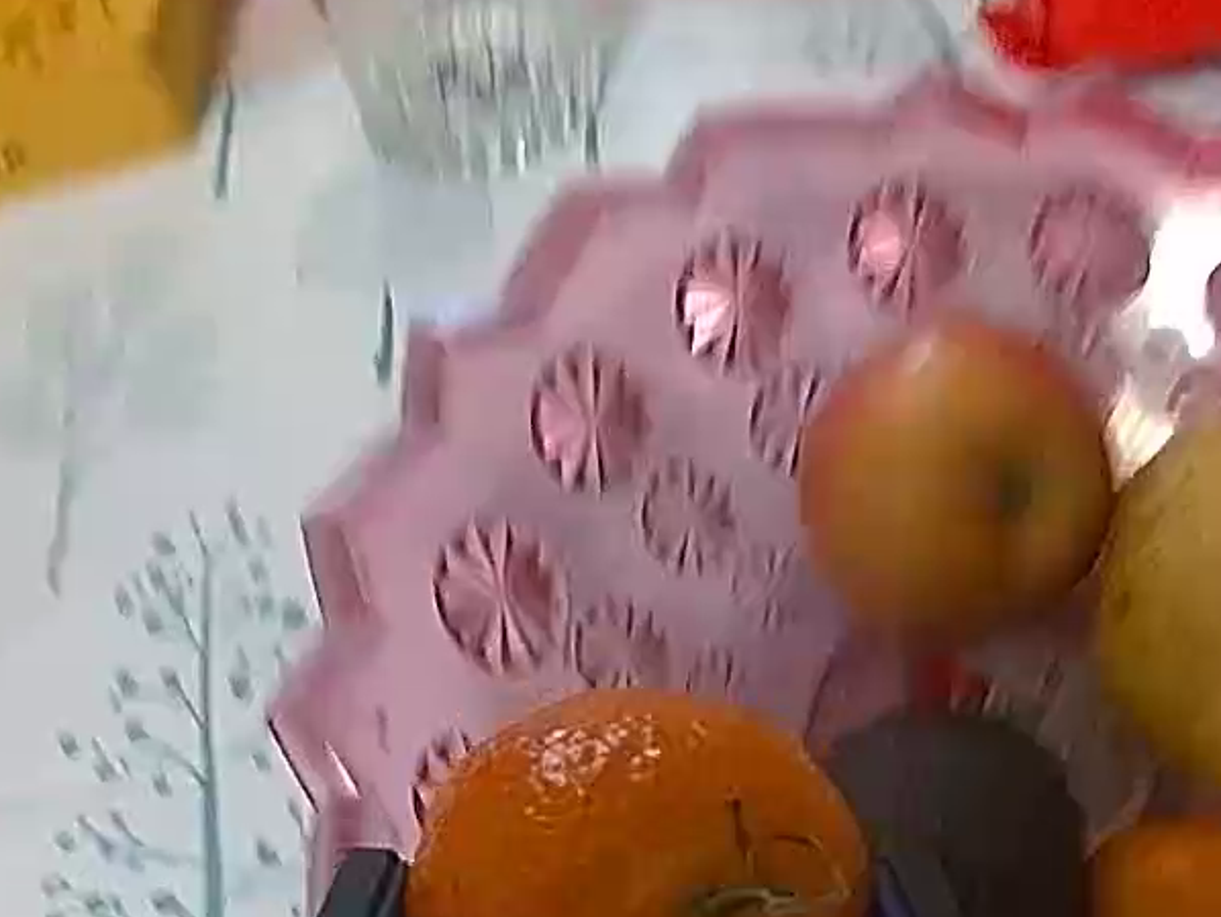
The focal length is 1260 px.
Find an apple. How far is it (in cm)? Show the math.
Position in the image: (956, 474)
Edge pixels: (884, 346), (1031, 622)
Apparent span = √((1031 - 884)² + (622 - 346)²) = 313 px
True span ≈ 6.0 cm
Depth = focal length · true span / apparent span = 1260 · 6.0 / 313 = 24.2 cm
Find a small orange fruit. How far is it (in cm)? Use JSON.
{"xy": [1181, 913], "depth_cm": 20.0}
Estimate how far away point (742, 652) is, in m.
0.27
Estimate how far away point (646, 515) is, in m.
0.27
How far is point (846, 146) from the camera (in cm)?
26.8
